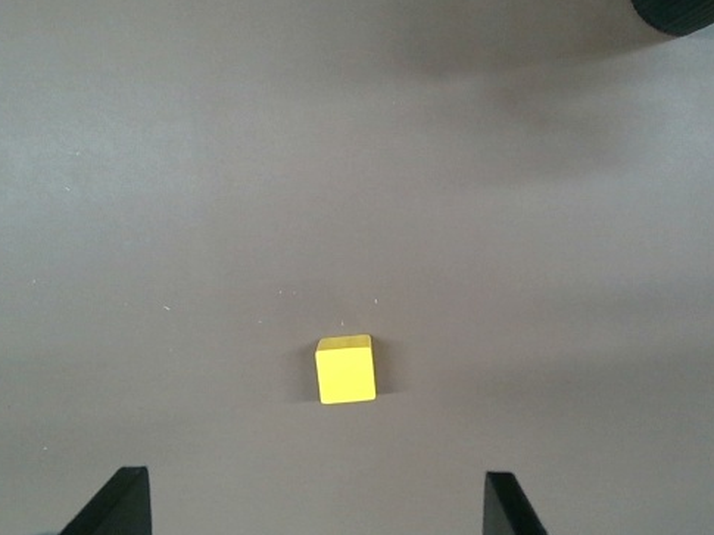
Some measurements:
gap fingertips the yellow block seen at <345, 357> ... 33.6 centimetres
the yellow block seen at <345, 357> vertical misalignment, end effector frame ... 4.9 centimetres down
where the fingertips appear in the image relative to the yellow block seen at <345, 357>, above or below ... below
